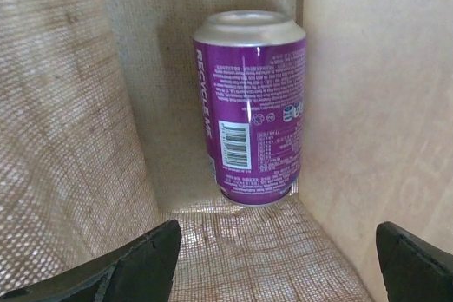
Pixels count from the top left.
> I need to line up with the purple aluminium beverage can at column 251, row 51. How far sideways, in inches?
0.6 left
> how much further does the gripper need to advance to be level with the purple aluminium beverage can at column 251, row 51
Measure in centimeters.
8.3
